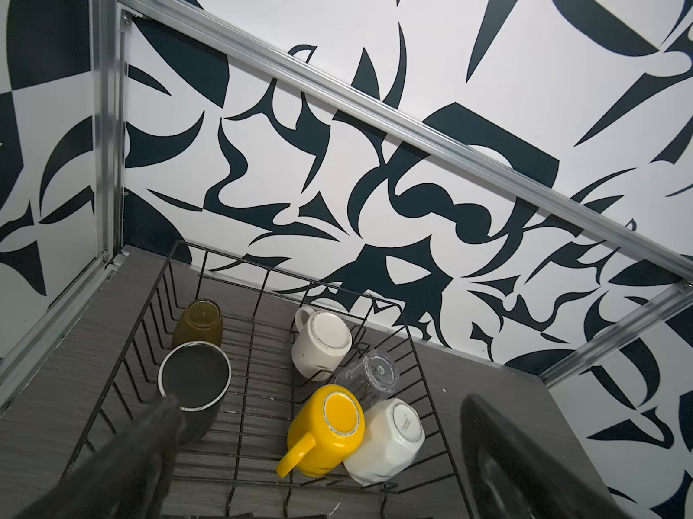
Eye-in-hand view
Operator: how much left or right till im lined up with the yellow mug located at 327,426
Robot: Approximately 1.6 centimeters to the right.
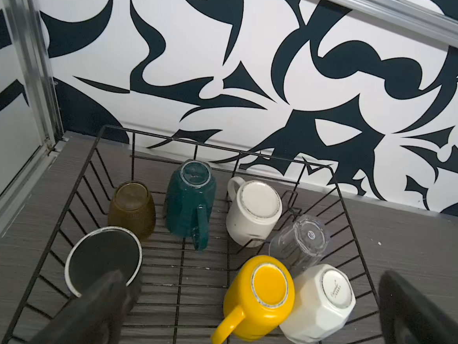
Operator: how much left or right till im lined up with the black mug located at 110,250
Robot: Approximately 16.4 centimeters to the left.
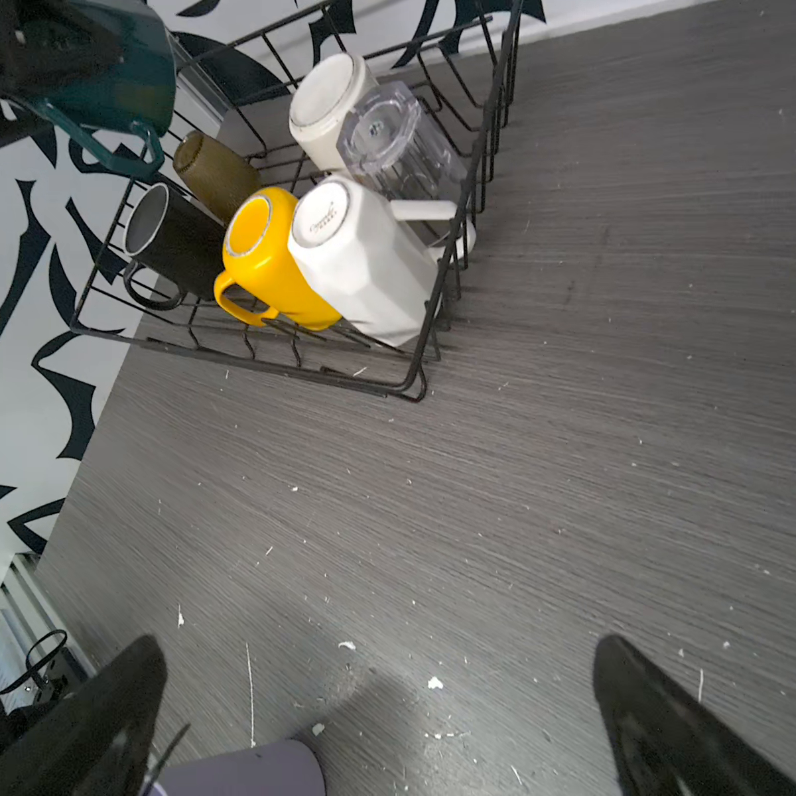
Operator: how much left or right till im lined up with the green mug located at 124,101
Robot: Approximately 19.1 centimeters to the left.
